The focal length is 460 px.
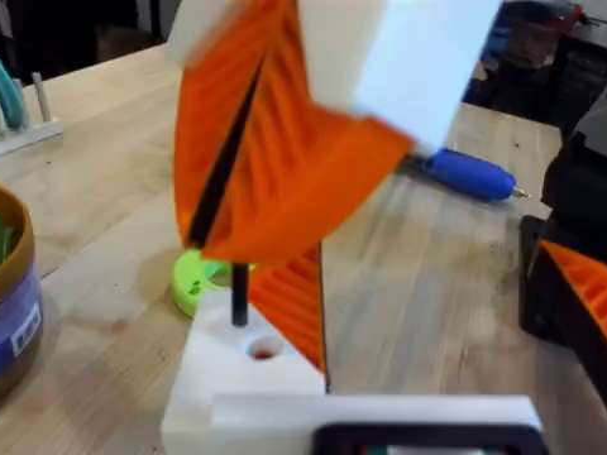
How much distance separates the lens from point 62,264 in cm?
39.7

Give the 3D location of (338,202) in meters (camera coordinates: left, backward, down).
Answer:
(-0.009, -0.120, -0.006)

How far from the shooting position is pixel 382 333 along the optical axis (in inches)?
14.91

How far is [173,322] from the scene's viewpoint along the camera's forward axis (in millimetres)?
360

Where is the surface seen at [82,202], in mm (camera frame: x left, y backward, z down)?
(221, -472, -25)

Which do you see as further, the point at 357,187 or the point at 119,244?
the point at 119,244

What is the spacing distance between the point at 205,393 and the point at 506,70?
6.954 ft

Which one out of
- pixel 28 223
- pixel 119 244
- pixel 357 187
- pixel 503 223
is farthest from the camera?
pixel 503 223

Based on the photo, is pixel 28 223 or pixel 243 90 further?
pixel 28 223

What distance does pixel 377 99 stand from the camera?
0.328 feet

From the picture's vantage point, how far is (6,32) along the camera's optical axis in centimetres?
245.4

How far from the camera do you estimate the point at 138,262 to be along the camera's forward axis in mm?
411

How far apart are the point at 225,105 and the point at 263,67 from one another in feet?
0.072

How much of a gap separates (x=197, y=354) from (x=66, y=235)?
0.352 meters

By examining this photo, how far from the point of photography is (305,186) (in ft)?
0.380

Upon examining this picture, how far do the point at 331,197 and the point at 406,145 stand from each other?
2.3cm

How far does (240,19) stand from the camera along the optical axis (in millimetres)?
147

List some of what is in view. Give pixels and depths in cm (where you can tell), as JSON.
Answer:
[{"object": "white holder", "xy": [8, 144], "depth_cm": 52.7}, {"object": "thin black rod", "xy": [238, 293]}]
